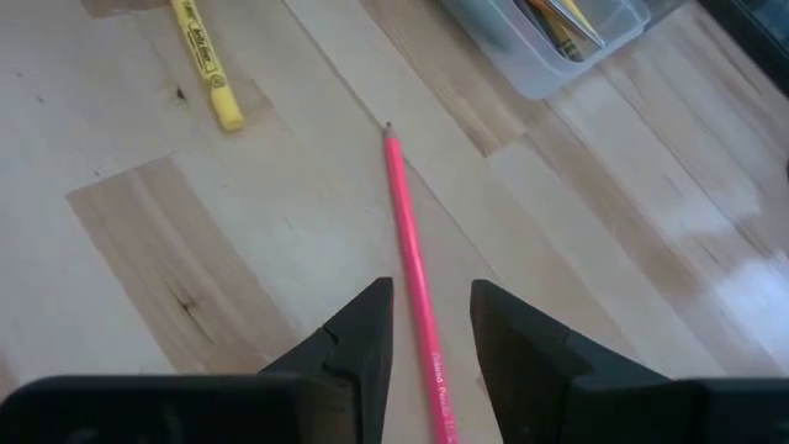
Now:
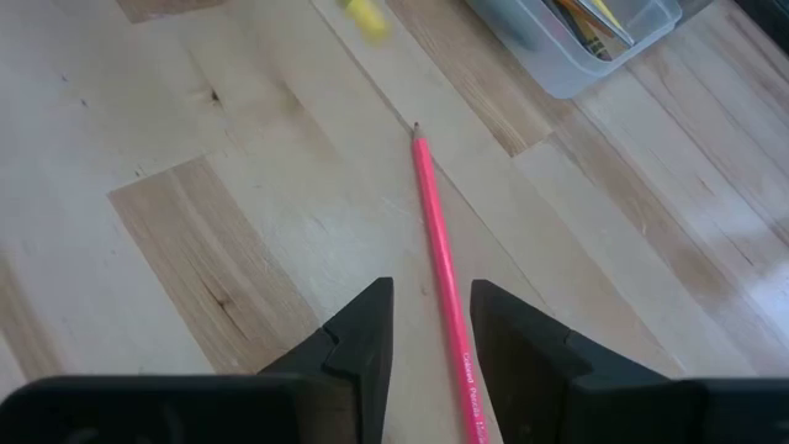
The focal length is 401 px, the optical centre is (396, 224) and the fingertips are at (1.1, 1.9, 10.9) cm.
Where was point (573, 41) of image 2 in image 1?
[544, 42]
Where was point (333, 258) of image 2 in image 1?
[302, 259]
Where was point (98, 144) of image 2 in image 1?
[54, 143]
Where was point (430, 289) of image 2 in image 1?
[401, 289]
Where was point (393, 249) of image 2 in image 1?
[363, 250]
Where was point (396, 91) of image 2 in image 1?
[368, 91]
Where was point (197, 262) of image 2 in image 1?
[161, 264]
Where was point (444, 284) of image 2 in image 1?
[415, 284]
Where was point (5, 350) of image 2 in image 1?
out of view
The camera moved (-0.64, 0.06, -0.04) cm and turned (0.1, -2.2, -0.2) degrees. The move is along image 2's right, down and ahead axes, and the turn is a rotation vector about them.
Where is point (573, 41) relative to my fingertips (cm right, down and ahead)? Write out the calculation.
Match in image 1: (544, 42)
Lens distortion: small, but the parallax is too slight for a reliable depth
Estimated depth: about 22.2 cm
Right of the camera: about 10.0 cm
Down from the camera: about -10.3 cm
Offset = (right, down, depth) - fingertips = (10.0, -10.3, 22.2) - (1.1, 1.9, 10.9) = (8.9, -12.2, 11.3) cm
Between the fingers? no
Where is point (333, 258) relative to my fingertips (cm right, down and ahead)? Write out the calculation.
Match in image 1: (302, 259)
Lens distortion: small
Corrected for the turn = (302, 259) rotated by (-0.1, 2.2, 0.2) degrees = (318, 259)
Shift in x = 318 - 333 = -15 px
Pixels from centre = 318 - 396 = -78 px
Depth = (focal length * move right - pixels from centre * move ahead) / shift = (401 * (-0.64) - (-78) * (-0.04)) / (-15) = (-256.64 - 3.12) / (-15) = -259.76 / (-15) = 17.3 cm
Right of the camera = (x - centre x) * depth / focal length = (333 - 396) * 17.3 / 401 = -2.7 cm
Down from the camera = (y - centre y) * depth / focal length = (258 - 224) * 17.3 / 401 = 1.5 cm
Offset = (right, down, depth) - fingertips = (-2.7, 1.5, 17.3) - (1.1, 1.9, 10.9) = (-3.8, -0.4, 6.4) cm
Between the fingers? no
